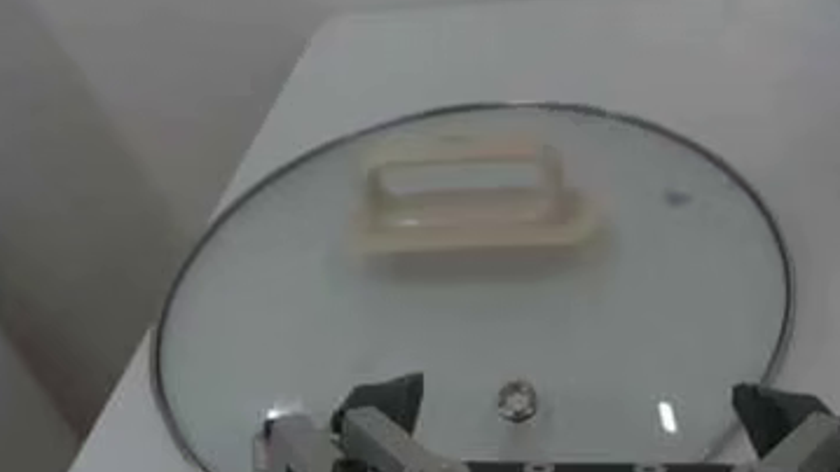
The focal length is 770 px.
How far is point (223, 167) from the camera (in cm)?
70.1
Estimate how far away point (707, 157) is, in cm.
40.5
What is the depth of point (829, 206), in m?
0.371
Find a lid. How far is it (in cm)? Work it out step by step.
Position in the image: (527, 251)
Edges: (161, 321), (786, 264)
Apparent size = sqrt((786 - 161)^2 + (321 - 264)^2) = 628 px
True size: about 27.7 cm
Distance from the camera = focal length * true size / apparent size = 770 * 27.7 / 628 = 34.0 cm
